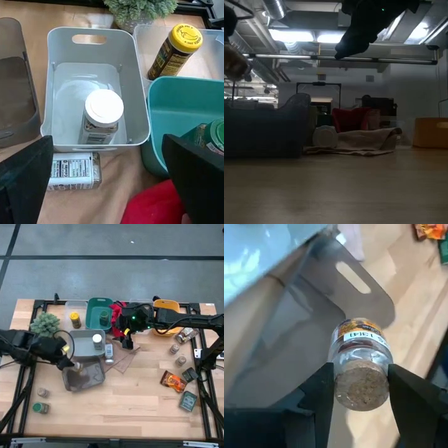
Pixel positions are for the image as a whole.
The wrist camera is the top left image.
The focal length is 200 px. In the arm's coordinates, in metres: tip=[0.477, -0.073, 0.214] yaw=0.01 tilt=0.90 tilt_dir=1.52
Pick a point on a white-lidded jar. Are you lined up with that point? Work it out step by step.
White-lidded jar: pixel (102, 115)
Going straight down, the gripper lands at: (83, 199)
Gap right in the picture ≈ 0.014 m
Gap up in the picture ≈ 0.074 m
Picture right, in the arm's axes = (cos(yaw), sin(yaw)) = (cos(0.01), sin(0.01)) = (1.000, 0.010)
Picture up, in the arm's axes = (-sin(yaw), cos(yaw)) = (-0.010, 1.000)
Move = gap right × picture right + gap up × picture up = 0.014 × (1.000, 0.010) + 0.074 × (-0.010, 1.000) = (0.013, 0.074) m
Goal = tip + move = (0.477, -0.073) + (0.013, 0.074) = (0.490, 0.001) m
Distance to move = √(0.013² + 0.074²) = 0.075 m
Lined up (within 0.02 m)? 0.075 ≥ 0.02, so no
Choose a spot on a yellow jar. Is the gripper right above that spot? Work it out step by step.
Yellow jar: pixel (173, 50)
Going straight down, the gripper lands at: (83, 199)
Gap right in the picture ≈ 0.132 m
Gap up in the picture ≈ 0.201 m
Picture right, in the arm's axes = (cos(yaw), sin(yaw)) = (cos(0.01), sin(0.01)) = (1.000, 0.010)
Picture up, in the arm's axes = (-sin(yaw), cos(yaw)) = (-0.010, 1.000)
Move = gap right × picture right + gap up × picture up = 0.132 × (1.000, 0.010) + 0.201 × (-0.010, 1.000) = (0.130, 0.202) m
Goal = tip + move = (0.477, -0.073) + (0.130, 0.202) = (0.607, 0.129) m
Distance to move = √(0.130² + 0.202²) = 0.240 m
Lined up (within 0.02 m)? 0.240 ≥ 0.02, so no
